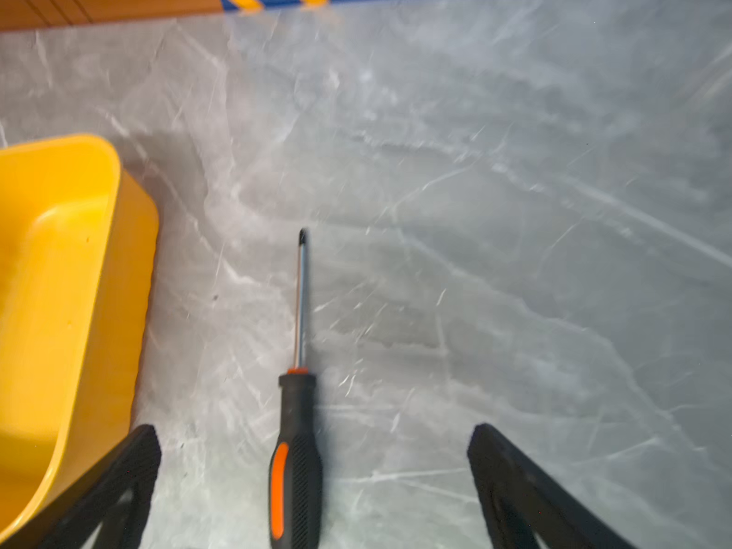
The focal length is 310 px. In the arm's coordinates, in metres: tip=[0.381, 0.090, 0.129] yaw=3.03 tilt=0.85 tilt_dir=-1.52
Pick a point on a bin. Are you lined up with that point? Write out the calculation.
Bin: at (17, 301)
Where the gripper would land if lowered straight down: (350, 415)
Error right in the image ≈ -0.286 m
Error up in the image ≈ 0.083 m
Image right, in the arm's axes = (cos(yaw), sin(yaw)) = (cos(3.03), sin(3.03)) = (-0.994, 0.111)
Image up, in the arm's axes = (-sin(yaw), cos(yaw)) = (-0.111, -0.994)
Move = error right × image right + error up × image up = -0.286 × (-0.994, 0.111) + 0.083 × (-0.111, -0.994) = (0.275, -0.114) m
New position = tip + move = (0.381, 0.090) + (0.275, -0.114) = (0.656, -0.024) m
Length of the move = √(0.275² + (-0.114)²) = 0.298 m
Lined up (within 0.02 m)? 0.298 ≥ 0.02, so no
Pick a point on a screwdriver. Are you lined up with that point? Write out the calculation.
Screwdriver: at (294, 471)
Where the gripper would land if lowered straight down: (350, 415)
Error right in the image ≈ -0.029 m
Error up in the image ≈ -0.025 m
Image right, in the arm's axes = (cos(yaw), sin(yaw)) = (cos(3.03), sin(3.03)) = (-0.994, 0.111)
Image up, in the arm's axes = (-sin(yaw), cos(yaw)) = (-0.111, -0.994)
Move = error right × image right + error up × image up = -0.029 × (-0.994, 0.111) + (-0.025) × (-0.111, -0.994) = (0.032, 0.022) m
New position = tip + move = (0.381, 0.090) + (0.032, 0.022) = (0.413, 0.112) m
Length of the move = √(0.032² + 0.022²) = 0.039 m
Lined up (within 0.02 m)? 0.039 ≥ 0.02, so no
